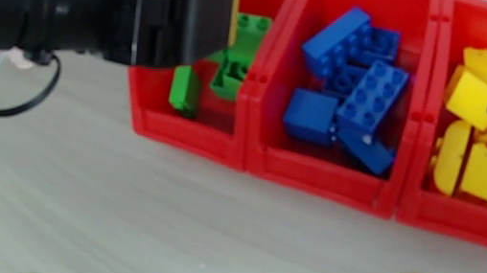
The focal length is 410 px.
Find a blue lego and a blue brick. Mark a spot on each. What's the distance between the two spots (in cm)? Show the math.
Blue lego: at (382, 83), depth: about 29.2 cm
Blue brick: at (310, 114), depth: about 31.5 cm
Gap in the image plane: about 5.8 cm
Depth gap = 31.5 - 29.2 = 2.3 cm
Straight-line distance = sqrt(gap in the image plane^2 + depth gap^2) = sqrt(5.8^2 + 2.3^2) = 6.2 cm
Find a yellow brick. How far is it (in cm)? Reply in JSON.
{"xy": [480, 61], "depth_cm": 28.5}
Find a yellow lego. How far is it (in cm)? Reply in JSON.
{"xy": [486, 167], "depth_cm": 24.3}
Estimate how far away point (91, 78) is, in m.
0.472
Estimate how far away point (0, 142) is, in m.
0.473
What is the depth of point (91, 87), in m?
0.463
